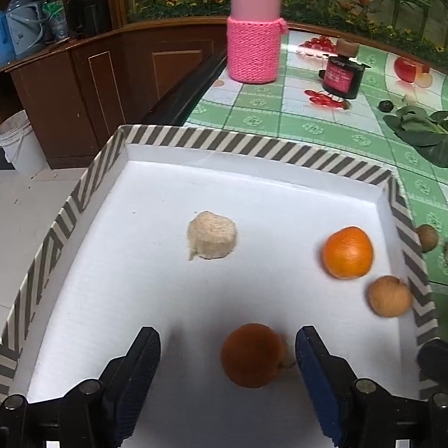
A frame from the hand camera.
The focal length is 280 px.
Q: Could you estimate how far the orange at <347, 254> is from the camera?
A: ~6.1 inches
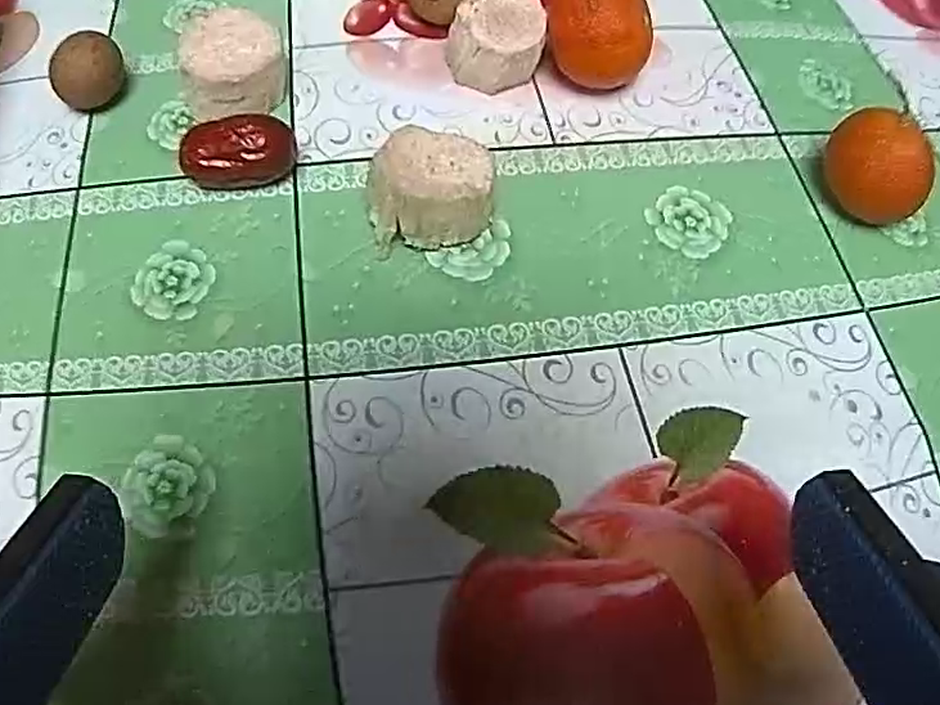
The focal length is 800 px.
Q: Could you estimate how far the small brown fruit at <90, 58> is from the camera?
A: ~7.6 inches
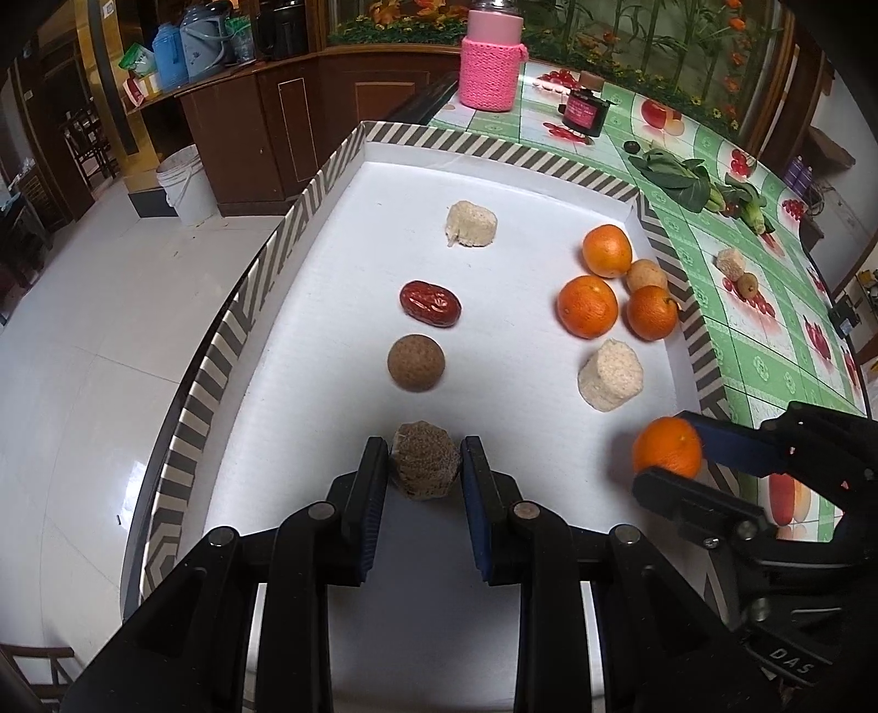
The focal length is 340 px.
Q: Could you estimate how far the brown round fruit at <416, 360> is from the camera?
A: ~5.1 inches
